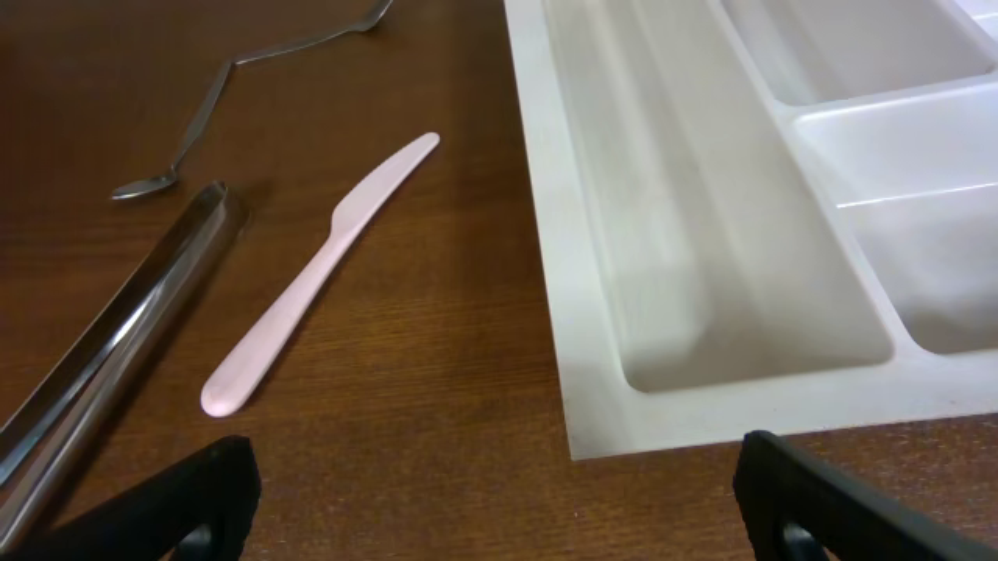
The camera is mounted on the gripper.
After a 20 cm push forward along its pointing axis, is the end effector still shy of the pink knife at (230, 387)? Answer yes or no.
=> No.
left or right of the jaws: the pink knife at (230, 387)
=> I'd say left.
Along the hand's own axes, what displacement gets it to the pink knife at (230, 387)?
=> Move 11.5 cm to the left, 6.3 cm down and 10.2 cm forward.
